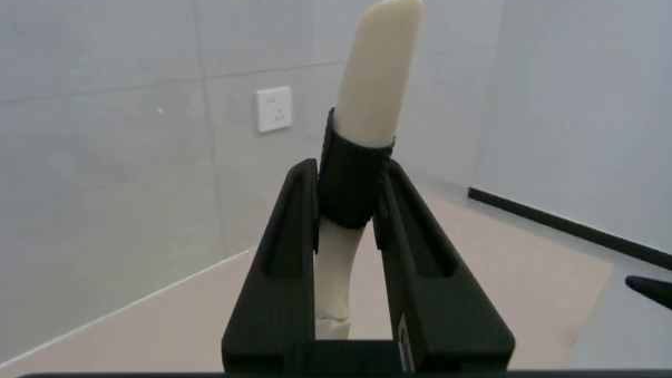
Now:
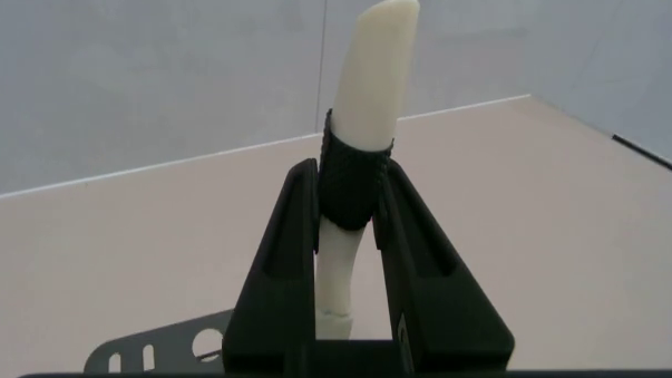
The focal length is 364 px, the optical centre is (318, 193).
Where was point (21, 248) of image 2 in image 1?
out of view
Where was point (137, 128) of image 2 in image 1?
[55, 298]
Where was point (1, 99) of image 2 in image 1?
out of view
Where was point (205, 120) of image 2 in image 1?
[124, 273]
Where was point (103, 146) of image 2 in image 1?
[16, 325]
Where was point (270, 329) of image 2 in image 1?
on the gripper
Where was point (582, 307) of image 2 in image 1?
hidden
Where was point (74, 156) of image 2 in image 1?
out of view
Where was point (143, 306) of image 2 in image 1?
out of view
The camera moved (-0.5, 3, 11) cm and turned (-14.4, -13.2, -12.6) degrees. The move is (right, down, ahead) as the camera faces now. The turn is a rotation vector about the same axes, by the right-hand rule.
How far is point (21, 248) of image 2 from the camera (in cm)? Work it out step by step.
Match in image 1: out of view, so can't triangulate
Depth ≈ 47.3 cm
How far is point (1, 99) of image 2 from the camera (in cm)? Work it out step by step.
Match in image 1: out of view, so can't triangulate
Depth ≈ 46.3 cm
